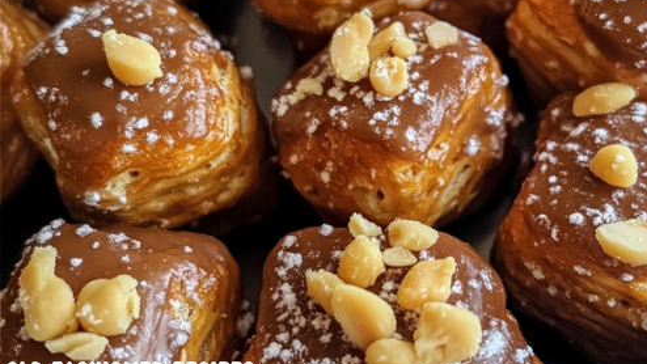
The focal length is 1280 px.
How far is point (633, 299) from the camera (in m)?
0.233
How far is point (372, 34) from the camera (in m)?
0.253
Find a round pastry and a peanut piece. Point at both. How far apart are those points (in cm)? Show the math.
Round pastry: at (624, 228), depth ≈ 23.2 cm
Peanut piece: at (46, 297), depth ≈ 22.6 cm
Gap across the image ≈ 10.3 cm
Depth gap = 23.2 − 22.6 = 0.6 cm
Total distance = √(gap across the image² + depth gap²) = √(10.3² + 0.6²) = 10.3 cm
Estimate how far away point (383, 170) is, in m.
0.243
